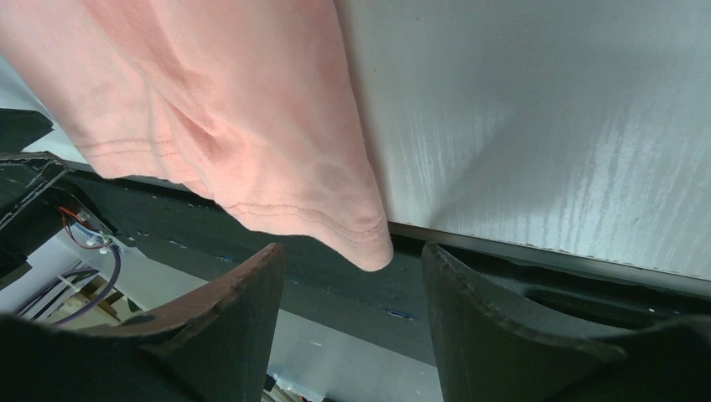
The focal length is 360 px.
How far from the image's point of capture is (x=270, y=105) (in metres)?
0.138

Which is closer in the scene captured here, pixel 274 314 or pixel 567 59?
pixel 567 59

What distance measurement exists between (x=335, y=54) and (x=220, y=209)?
16.0 cm

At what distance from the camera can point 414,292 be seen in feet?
0.669

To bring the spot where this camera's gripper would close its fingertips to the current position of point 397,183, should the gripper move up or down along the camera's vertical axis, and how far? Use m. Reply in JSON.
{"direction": "up", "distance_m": 0.023}

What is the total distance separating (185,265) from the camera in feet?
1.223

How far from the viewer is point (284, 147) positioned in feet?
0.491

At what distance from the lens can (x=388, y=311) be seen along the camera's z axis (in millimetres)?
229

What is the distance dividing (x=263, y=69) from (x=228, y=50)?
14 mm

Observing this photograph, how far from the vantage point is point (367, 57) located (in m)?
0.109

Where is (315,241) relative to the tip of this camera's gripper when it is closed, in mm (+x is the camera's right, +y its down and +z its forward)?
(-20, 8, 59)

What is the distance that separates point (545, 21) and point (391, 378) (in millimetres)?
330

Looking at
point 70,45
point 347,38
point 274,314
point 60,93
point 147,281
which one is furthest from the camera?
point 147,281

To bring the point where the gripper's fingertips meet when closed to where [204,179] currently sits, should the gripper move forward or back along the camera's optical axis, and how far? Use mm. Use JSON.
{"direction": "forward", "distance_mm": 34}

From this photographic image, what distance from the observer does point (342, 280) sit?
22.9 cm

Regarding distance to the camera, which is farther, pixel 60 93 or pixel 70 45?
pixel 60 93

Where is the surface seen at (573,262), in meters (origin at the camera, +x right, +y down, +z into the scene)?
(0.083, 0.025, 0.134)

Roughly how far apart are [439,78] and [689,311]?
0.389 ft

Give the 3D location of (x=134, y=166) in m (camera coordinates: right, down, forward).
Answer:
(-0.134, -0.018, 0.223)

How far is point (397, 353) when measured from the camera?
0.277 m

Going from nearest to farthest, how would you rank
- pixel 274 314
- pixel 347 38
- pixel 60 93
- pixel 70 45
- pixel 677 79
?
pixel 677 79
pixel 347 38
pixel 274 314
pixel 70 45
pixel 60 93

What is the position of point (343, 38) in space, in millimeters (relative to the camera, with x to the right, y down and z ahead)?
(-3, -47, 108)

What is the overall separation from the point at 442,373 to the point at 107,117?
0.704 feet

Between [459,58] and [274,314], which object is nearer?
[459,58]

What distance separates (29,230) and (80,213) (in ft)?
0.240

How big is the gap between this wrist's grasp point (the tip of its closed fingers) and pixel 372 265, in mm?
20

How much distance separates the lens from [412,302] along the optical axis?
0.693 ft
